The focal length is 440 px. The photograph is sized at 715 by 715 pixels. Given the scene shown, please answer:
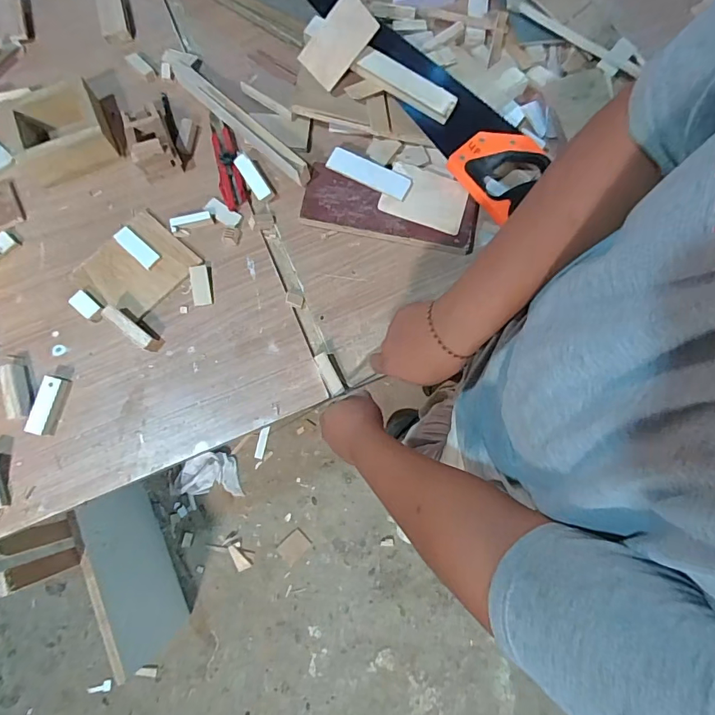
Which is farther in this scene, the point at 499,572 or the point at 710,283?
the point at 499,572

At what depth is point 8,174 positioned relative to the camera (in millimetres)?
641

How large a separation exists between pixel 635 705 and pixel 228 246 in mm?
617

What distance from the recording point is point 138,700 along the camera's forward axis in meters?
1.156

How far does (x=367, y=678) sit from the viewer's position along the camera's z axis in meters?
1.172

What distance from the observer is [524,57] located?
695 millimetres

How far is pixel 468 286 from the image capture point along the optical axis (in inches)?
15.71

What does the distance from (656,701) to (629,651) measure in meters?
0.020

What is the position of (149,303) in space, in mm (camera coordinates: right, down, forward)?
(-285, -74, 606)

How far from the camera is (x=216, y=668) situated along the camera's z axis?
117.8 cm

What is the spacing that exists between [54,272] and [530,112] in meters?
0.733

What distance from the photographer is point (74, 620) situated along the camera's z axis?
1.221 metres

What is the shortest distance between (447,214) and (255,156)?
30.2 cm

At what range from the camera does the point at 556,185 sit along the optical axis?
0.359 m

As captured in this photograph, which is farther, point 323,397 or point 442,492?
point 323,397

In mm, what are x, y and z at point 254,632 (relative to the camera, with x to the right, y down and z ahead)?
(-282, 750, 1204)

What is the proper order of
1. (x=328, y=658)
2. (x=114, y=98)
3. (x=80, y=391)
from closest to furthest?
(x=80, y=391)
(x=114, y=98)
(x=328, y=658)

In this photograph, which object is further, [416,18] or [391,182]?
[416,18]

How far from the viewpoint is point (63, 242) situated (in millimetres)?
631

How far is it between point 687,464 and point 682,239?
0.113 meters

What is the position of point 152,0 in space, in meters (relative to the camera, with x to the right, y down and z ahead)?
(-0.336, -0.583, 0.723)

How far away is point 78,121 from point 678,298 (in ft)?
2.616

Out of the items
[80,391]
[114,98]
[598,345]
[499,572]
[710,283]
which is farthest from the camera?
[114,98]
